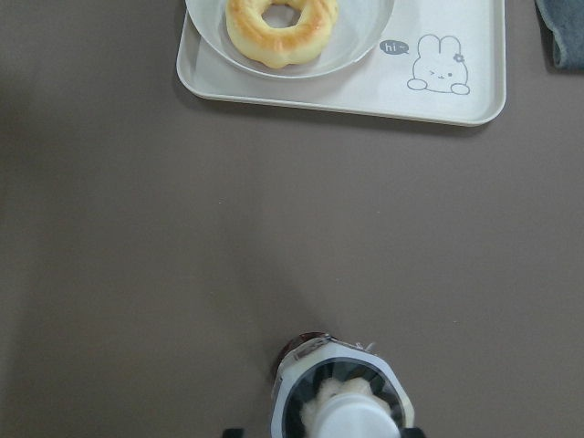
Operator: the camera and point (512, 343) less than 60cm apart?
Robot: Yes.
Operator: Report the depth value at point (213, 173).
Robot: 37.9cm.
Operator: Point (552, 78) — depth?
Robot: 40.9cm.
